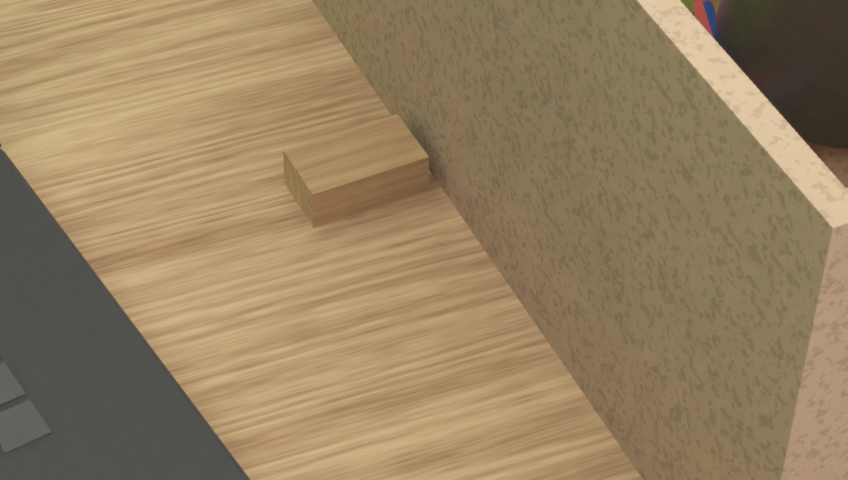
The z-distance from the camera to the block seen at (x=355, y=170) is 76.4 cm.
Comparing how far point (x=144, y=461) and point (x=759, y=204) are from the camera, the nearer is point (x=759, y=204).
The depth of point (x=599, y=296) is 67.6 cm.
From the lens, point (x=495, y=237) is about 74.6 cm away.
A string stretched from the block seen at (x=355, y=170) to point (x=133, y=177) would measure 8.4 cm.
